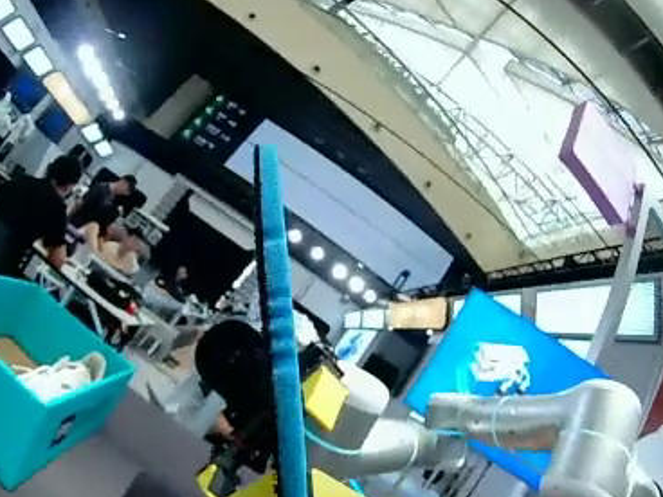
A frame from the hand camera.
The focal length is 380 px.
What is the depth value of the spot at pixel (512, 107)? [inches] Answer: 193.1
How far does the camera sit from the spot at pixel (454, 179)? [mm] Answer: 5955
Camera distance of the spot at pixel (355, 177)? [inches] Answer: 277.6
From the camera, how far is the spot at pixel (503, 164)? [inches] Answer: 212.8
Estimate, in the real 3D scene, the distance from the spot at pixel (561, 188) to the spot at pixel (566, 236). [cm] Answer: 75.5
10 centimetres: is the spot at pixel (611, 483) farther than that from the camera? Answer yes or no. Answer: Yes
